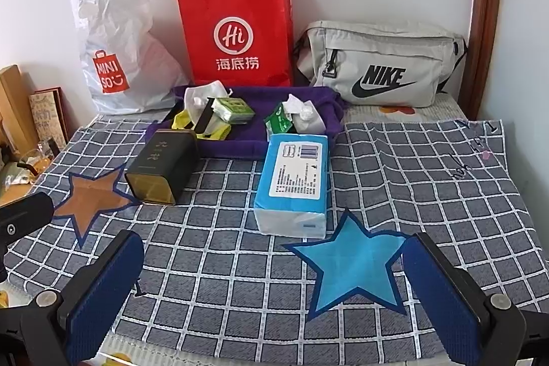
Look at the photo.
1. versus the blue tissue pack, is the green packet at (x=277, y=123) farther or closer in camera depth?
Farther.
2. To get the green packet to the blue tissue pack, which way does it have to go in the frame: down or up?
Down.
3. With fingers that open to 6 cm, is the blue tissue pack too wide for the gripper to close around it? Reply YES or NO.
YES.
